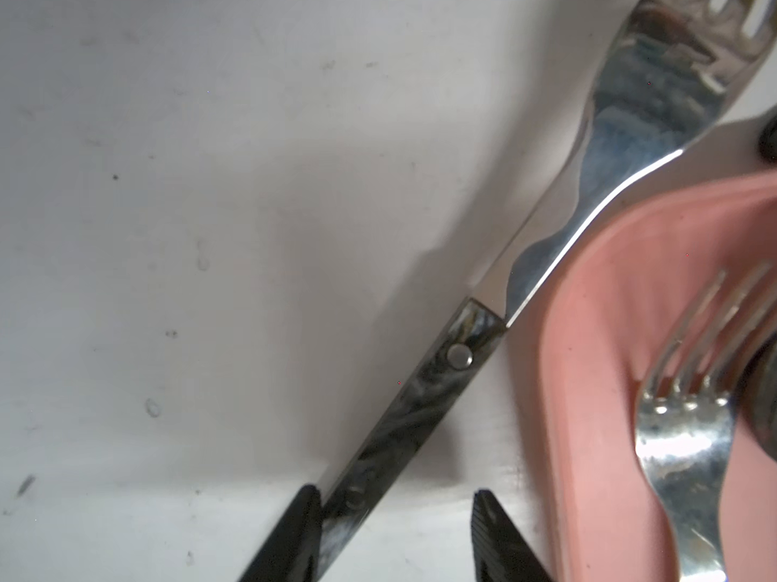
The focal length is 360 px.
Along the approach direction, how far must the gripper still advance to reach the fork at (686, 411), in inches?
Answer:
It's 0.3 inches.
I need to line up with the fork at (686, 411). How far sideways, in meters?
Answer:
For the fork at (686, 411): 0.074 meters to the right.
